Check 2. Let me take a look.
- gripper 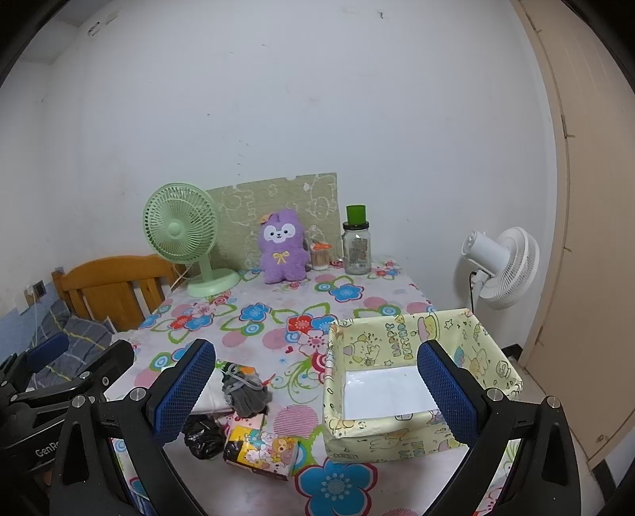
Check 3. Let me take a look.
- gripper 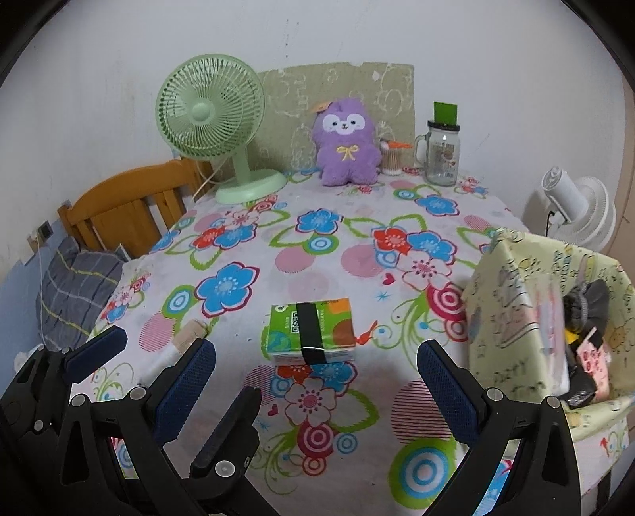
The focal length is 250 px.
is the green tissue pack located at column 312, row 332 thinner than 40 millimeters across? Nope.
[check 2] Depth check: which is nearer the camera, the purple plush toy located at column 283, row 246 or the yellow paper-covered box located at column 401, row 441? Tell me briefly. The yellow paper-covered box, by the look of it.
